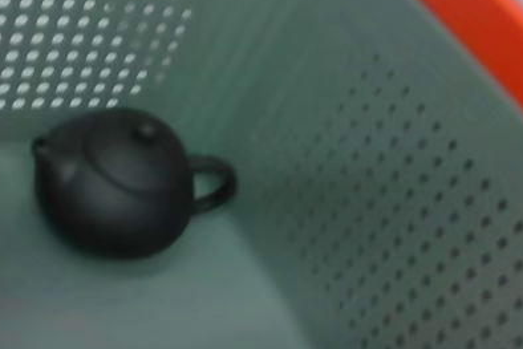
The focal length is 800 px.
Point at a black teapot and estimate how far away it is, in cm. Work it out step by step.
Position in the image: (114, 170)
Edge pixels: (80, 117), (175, 238)
Size in pixels = √((175 - 80)² + (238 - 117)²) = 154 px
Physical size ≈ 7.5 cm
Depth = focal length × physical size / size in pixels = 800 × 7.5 / 154 = 39.0 cm
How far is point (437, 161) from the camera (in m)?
0.33
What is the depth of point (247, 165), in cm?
42.4
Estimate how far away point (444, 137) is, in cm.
32.2
